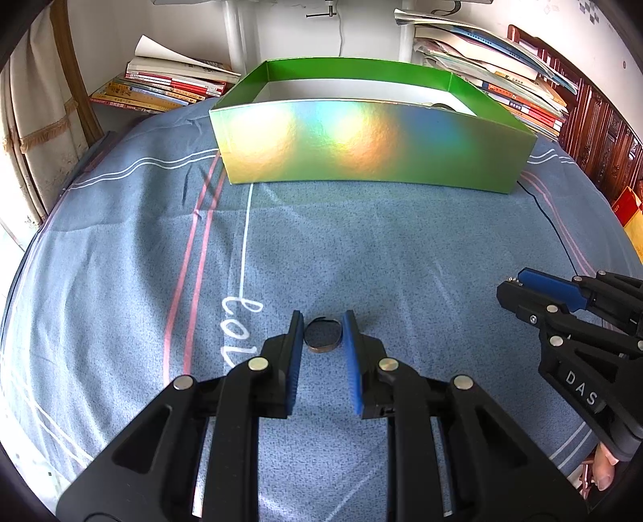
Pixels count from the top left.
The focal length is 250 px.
Taking depth into account, point (349, 274) and point (432, 396) are 3.7 inches apart.
Taking depth into account, point (230, 179) and point (269, 450) are 7.8 inches apart.
Taking depth into account, point (359, 96) and point (428, 346) are 12.9 inches apart.
In this photo, of point (432, 396) and point (330, 226), the more distant one is point (330, 226).
